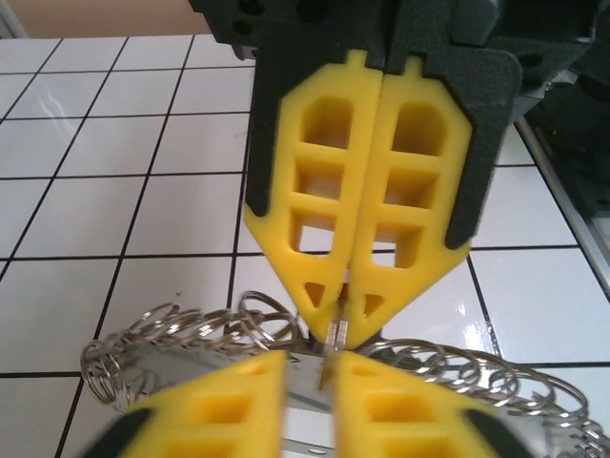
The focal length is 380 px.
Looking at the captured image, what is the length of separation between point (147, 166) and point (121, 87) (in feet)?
0.537

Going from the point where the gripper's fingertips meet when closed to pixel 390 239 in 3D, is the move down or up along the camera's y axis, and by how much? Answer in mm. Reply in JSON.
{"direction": "up", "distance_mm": 32}

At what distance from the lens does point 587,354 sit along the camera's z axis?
0.270 meters

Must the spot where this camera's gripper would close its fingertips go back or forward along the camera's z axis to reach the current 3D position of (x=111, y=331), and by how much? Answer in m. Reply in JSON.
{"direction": "forward", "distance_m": 0.196}

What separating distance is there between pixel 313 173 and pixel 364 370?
0.151ft

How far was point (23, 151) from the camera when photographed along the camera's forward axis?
41.7 cm

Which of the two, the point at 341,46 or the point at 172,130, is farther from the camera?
the point at 172,130

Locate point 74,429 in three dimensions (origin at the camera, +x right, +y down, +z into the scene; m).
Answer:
(-0.153, 0.133, 0.250)

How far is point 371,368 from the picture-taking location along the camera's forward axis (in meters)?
0.080

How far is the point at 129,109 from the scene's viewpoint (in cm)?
45.7

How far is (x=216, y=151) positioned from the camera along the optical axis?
1.341ft

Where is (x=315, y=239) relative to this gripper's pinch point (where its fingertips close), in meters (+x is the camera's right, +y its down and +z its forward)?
(0.010, -0.027, 0.240)

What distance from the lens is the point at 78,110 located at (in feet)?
1.509

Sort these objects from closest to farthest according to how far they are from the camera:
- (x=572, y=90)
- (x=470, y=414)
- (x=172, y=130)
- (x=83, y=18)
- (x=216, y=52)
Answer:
(x=470, y=414) < (x=572, y=90) < (x=172, y=130) < (x=216, y=52) < (x=83, y=18)

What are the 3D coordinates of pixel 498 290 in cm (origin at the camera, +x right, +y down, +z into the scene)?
(15.7, 4.8, 30.1)

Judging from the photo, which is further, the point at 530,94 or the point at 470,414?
the point at 530,94

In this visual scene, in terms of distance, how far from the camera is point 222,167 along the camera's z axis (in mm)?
393

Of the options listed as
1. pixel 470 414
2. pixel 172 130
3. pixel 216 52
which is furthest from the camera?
pixel 216 52

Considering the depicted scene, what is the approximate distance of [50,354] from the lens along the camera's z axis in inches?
11.04

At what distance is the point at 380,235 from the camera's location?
0.096 m

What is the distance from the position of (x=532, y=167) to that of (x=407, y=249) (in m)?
0.361

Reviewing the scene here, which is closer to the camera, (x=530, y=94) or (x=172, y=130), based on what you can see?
(x=530, y=94)

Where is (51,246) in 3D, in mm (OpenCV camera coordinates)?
(-228, 14, 339)

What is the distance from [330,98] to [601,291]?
0.328 meters

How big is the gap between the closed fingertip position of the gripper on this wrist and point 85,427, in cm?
23.6

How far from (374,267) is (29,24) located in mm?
774

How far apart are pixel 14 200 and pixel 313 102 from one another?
16.22 inches
